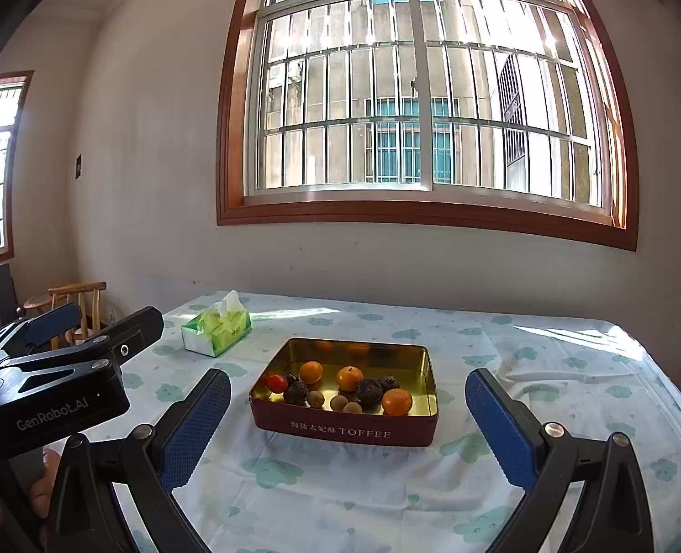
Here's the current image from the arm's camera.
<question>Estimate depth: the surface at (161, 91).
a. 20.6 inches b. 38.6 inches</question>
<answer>b</answer>
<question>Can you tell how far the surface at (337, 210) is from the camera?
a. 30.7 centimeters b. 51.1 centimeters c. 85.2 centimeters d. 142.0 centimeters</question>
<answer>c</answer>
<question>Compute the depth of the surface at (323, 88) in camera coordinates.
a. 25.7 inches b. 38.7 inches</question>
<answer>b</answer>
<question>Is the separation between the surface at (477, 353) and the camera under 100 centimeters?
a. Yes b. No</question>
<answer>a</answer>
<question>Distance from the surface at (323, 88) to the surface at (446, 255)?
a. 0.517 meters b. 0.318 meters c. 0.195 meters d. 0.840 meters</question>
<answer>d</answer>
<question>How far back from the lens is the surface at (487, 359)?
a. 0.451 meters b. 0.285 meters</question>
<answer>a</answer>
